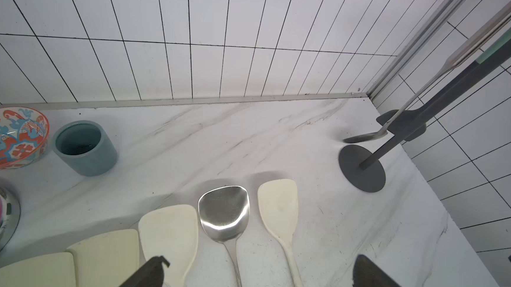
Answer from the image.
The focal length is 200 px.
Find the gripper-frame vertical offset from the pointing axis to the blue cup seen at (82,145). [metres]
down 0.073 metres

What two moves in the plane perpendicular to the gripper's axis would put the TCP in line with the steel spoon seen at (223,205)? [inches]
left 2.0 inches / down 6.6 inches

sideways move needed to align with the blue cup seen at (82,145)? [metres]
left 0.322 metres

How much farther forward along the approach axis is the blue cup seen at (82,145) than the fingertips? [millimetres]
approx. 282 millimetres

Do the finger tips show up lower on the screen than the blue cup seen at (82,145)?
yes

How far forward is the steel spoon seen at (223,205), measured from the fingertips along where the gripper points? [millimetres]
approx. 231 millimetres

